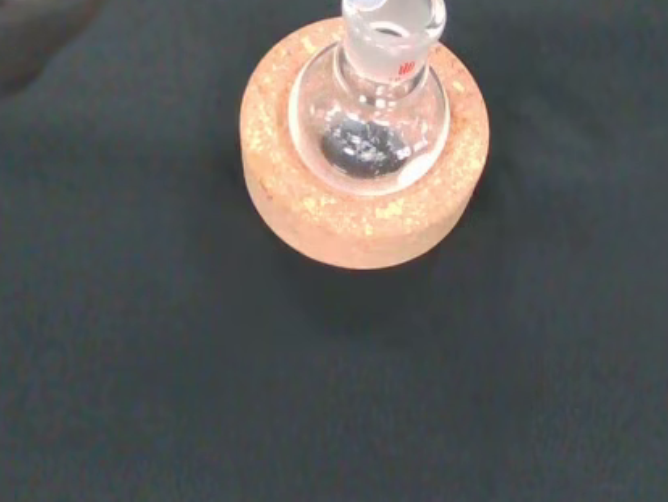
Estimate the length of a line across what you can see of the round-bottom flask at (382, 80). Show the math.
Actual size ≈ 4.3 cm
Edges: (297, 80), (438, 80)
Size in pixels = 438 - 297 = 141 px
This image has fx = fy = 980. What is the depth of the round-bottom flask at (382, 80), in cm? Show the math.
Depth = focal length * actual size / size in pixels = 980 * 4.3 / 141 = 29.9 cm
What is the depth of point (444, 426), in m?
0.308
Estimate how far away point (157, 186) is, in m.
0.322
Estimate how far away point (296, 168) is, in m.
0.301
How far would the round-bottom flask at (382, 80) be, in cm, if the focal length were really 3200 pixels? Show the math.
Depth = focal length * actual size / size in pixels = 3200 * 4.3 / 141 = 97.6 cm
